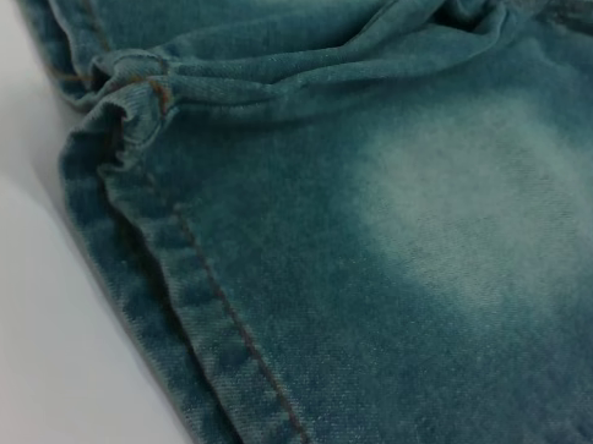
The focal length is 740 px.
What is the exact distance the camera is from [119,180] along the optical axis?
0.707 ft

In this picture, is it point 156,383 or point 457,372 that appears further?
point 457,372

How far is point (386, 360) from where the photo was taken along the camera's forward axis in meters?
0.235

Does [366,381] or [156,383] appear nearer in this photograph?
[156,383]

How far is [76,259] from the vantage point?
202 millimetres

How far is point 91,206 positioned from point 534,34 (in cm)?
29.1

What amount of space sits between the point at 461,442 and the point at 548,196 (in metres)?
0.141

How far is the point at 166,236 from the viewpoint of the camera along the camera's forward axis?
214mm

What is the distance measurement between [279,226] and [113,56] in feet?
0.245

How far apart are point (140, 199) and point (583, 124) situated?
0.257 metres

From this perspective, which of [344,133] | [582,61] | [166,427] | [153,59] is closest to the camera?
[166,427]

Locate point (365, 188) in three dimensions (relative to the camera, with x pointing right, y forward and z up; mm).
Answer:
(25, 275, 12)

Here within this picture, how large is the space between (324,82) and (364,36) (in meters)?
0.039

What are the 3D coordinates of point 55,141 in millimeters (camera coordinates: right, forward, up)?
(-72, 219, 24)

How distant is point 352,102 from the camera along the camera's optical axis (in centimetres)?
28.5

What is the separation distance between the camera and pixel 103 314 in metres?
0.197

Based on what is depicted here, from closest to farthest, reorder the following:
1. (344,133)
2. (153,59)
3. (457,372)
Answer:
(153,59) < (457,372) < (344,133)

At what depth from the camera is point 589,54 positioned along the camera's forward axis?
429 millimetres

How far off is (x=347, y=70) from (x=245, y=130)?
41 mm

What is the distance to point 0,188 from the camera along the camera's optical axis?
20.1 centimetres

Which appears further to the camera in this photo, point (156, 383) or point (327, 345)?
point (327, 345)

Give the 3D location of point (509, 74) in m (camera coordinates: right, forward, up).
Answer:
(0.102, 0.366, 0.072)

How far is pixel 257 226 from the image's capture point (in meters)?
0.237
